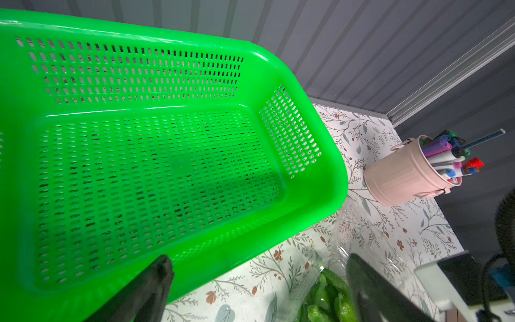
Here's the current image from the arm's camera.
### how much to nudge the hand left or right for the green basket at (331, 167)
9.9 centimetres to the right

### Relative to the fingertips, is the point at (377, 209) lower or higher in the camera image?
higher

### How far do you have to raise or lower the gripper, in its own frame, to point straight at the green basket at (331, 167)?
2.7 centimetres down

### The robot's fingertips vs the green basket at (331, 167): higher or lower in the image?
lower

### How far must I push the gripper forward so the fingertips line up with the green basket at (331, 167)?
approx. 14.7 centimetres

